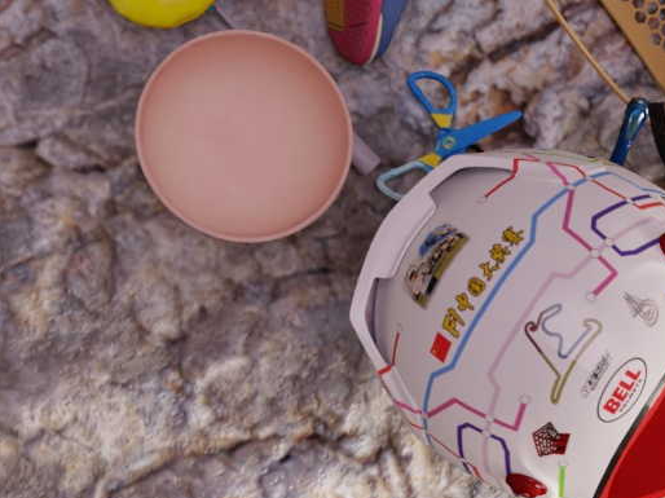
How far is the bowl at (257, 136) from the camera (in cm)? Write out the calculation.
Opposite edges: (134, 136), (354, 136)
True size: about 15.8 cm
Size in pixels = 354 - 134 = 220 px
Focal length: about 1190 px
Depth = focal length * true size / size in pixels = 1190 * 15.8 / 220 = 85.5 cm
